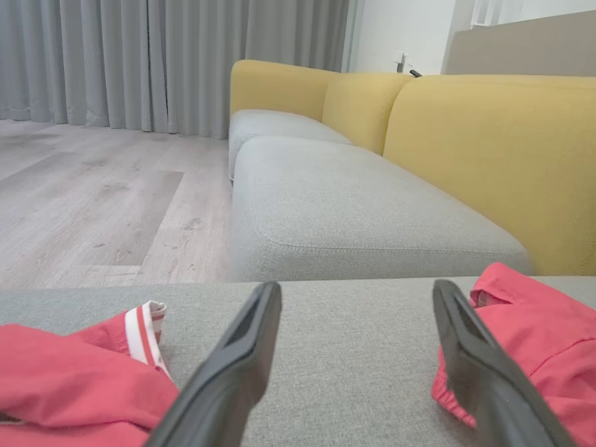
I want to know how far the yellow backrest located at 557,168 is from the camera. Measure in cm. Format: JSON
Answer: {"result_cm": 70.9}
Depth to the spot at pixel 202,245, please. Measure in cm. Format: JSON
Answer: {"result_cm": 135.8}
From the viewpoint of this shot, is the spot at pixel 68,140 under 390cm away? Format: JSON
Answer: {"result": true}
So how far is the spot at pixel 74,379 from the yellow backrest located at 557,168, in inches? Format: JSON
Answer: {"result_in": 32.9}
